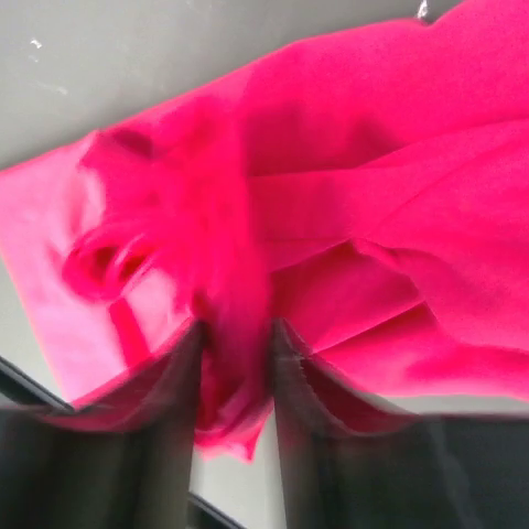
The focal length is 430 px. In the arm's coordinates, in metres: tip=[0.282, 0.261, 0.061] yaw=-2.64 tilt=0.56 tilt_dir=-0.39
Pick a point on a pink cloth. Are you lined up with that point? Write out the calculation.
Pink cloth: at (382, 186)
Spot straight below the gripper: (236, 326)
Error right in the image ≈ 0.040 m
Error up in the image ≈ 0.049 m
Image right, in the arm's axes = (cos(yaw), sin(yaw)) = (cos(-2.64), sin(-2.64)) = (-0.877, -0.481)
Image up, in the arm's axes = (-sin(yaw), cos(yaw)) = (0.481, -0.877)
Move = error right × image right + error up × image up = 0.040 × (-0.877, -0.481) + 0.049 × (0.481, -0.877) = (-0.012, -0.062) m
Target = tip + move = (0.282, 0.261) + (-0.012, -0.062) = (0.270, 0.199) m
Length of the move = √((-0.012)² + (-0.062)²) = 0.063 m
Lined up (within 0.02 m)? 0.063 ≥ 0.02, so no
